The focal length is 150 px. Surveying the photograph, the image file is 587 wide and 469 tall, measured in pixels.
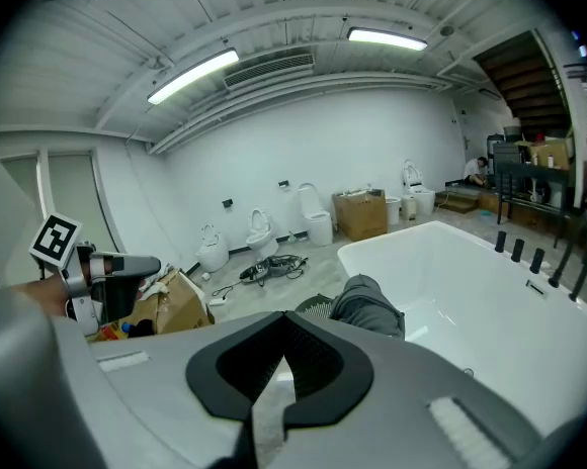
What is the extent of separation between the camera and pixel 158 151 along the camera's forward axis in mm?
2101

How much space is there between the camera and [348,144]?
2407 millimetres

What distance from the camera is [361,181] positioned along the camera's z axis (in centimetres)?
259.6

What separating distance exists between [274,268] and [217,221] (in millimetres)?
1776

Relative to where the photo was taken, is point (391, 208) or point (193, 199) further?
point (193, 199)

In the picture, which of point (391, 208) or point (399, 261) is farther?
point (391, 208)

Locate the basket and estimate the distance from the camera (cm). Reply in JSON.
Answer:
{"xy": [317, 309], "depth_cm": 91.5}

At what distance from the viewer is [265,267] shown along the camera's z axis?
72.60 inches

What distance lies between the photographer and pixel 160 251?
81.04 inches

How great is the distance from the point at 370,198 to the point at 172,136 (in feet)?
10.921

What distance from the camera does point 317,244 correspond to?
2362 mm

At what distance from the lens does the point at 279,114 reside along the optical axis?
2.269m

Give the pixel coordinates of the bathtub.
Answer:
(488, 289)

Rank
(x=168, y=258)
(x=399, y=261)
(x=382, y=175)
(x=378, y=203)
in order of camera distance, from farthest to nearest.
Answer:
(x=382, y=175), (x=168, y=258), (x=378, y=203), (x=399, y=261)

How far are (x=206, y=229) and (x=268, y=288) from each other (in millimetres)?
1789

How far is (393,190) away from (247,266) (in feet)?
9.773

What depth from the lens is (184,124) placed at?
189.1 centimetres

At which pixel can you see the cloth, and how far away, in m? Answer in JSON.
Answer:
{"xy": [369, 307], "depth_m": 0.406}

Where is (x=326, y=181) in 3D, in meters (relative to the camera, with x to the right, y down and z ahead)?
(0.583, -0.940, 2.615)

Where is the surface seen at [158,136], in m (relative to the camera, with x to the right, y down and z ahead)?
(-2.482, -1.846, 1.981)
